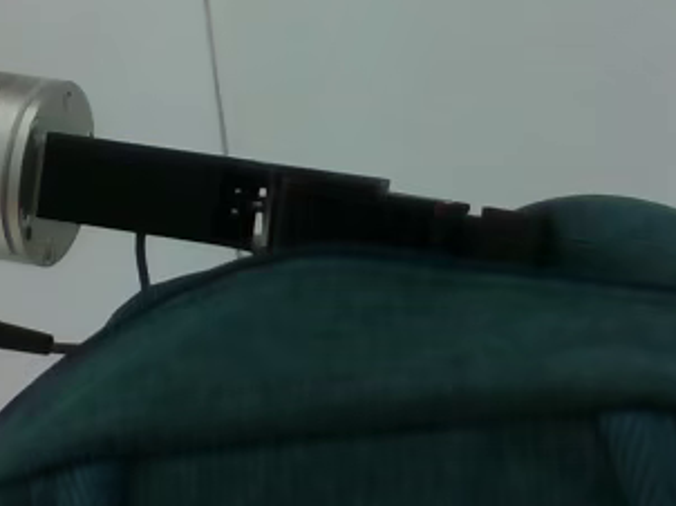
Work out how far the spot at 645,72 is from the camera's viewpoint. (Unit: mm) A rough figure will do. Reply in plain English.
It's about 552 mm away.
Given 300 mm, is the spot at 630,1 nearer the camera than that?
Nope.
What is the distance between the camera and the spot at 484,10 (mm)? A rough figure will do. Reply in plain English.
Around 604 mm.
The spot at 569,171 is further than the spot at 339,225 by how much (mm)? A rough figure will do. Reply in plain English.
Approximately 228 mm.
